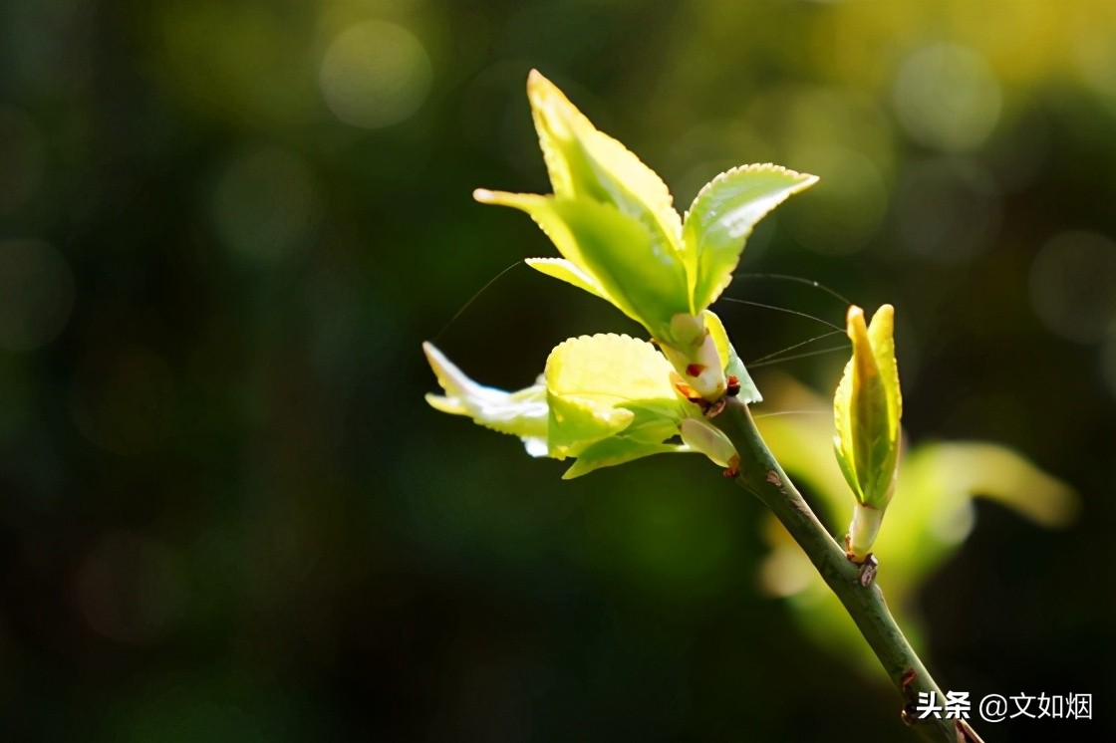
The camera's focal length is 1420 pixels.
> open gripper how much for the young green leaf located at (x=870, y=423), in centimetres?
0.6 cm
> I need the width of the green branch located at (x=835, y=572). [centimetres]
0.3 cm
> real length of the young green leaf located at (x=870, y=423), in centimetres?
2.2 cm
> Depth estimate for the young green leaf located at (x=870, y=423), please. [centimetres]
12.1 cm
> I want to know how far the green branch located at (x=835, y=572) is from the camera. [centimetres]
12.0 cm
